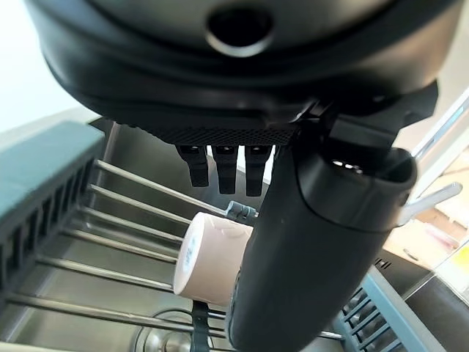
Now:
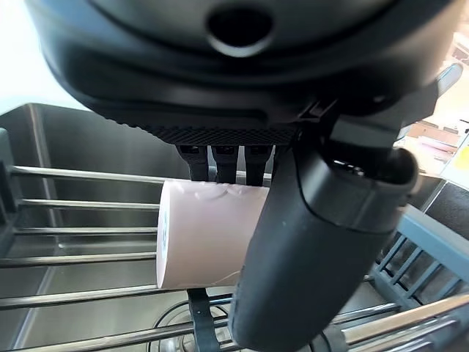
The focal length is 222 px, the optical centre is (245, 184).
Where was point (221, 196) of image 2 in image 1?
[247, 236]
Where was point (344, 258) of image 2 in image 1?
on the gripper
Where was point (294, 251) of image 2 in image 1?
on the gripper
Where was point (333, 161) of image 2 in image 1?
on the gripper
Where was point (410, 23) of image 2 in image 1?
on the gripper
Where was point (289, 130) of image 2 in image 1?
on the gripper
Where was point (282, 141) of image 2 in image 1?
on the gripper
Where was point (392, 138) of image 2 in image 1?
on the gripper
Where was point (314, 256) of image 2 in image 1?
on the gripper
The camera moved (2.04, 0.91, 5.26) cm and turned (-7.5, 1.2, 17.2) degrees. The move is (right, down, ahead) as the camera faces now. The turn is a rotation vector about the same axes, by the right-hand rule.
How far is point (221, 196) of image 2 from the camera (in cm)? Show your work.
Match in image 1: (247, 236)
Lens distortion: small
With the camera's turn undone = (247, 236) rotated by (7.5, -1.2, -17.2) degrees = (253, 204)
Parallax in x = 253 - 221 = 32 px
Pixels from centre = 253 - 245 = 8 px
Depth = (focal length · move right - pixels from centre · move ahead) / parallax = (222 · 2.04 - 8 · 5.26) / 32 = (452.88 - 42.08) / 32 = 410.8 / 32 = 12.8 cm
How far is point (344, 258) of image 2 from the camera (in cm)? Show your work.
Match in image 1: it moves with the camera, so can't triangulate
Estimated depth ≈ 6.1 cm
